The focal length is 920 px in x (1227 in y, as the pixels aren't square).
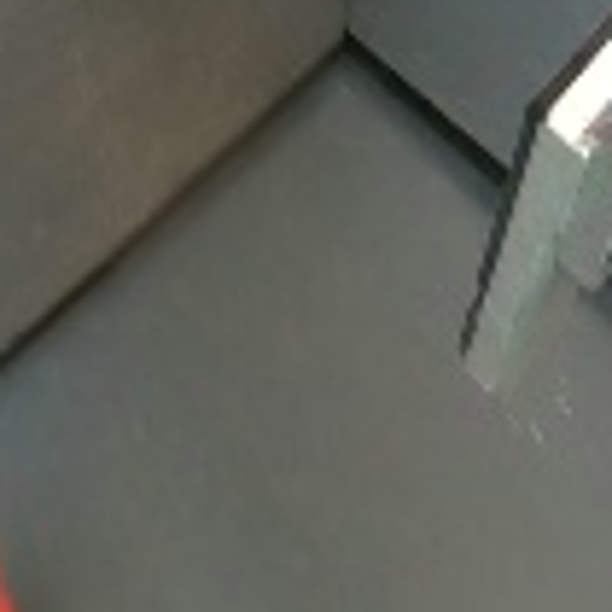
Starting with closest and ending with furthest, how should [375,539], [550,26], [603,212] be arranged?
1. [603,212]
2. [375,539]
3. [550,26]

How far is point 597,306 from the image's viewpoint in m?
0.319

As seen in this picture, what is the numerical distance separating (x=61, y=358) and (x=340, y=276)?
9.7cm

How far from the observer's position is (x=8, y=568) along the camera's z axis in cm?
26.3

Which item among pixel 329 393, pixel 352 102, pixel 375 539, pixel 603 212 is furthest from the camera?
pixel 352 102

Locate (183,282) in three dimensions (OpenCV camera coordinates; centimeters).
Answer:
(-4.3, -0.6, 31.3)

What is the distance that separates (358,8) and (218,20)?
63 mm

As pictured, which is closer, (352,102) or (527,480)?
(527,480)

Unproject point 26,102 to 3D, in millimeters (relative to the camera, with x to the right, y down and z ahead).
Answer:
(-91, -50, 288)

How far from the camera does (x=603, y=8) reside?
0.319 metres

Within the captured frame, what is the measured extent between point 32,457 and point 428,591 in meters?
0.124

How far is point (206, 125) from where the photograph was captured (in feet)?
1.077

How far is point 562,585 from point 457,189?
11.7 cm

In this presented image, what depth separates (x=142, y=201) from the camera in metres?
0.315

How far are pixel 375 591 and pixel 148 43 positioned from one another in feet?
0.515

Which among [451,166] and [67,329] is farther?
[451,166]

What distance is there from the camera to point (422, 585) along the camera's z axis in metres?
0.269

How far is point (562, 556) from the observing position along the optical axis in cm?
27.6

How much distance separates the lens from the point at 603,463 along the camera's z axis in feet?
0.953

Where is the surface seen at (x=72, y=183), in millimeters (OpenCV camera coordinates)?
(-78, -31, 298)

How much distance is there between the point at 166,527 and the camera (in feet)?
0.892

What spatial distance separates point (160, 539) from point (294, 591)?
41 millimetres

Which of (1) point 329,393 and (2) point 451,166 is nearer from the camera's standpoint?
(1) point 329,393
